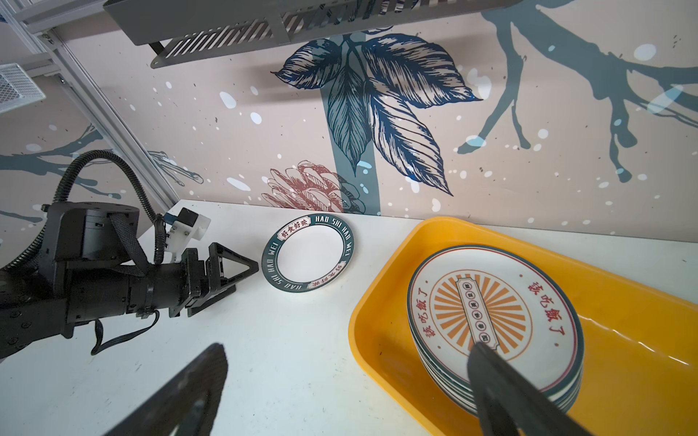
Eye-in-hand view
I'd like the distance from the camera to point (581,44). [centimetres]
About 28.7 centimetres from the camera.
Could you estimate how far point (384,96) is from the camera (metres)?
0.394 metres from the camera.
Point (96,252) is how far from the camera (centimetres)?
26.0 centimetres, roughly.
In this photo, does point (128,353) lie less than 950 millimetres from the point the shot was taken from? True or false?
true
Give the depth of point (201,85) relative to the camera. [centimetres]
Looks like 47.7 centimetres.
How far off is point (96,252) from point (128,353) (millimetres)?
About 239 millimetres, straight-line.
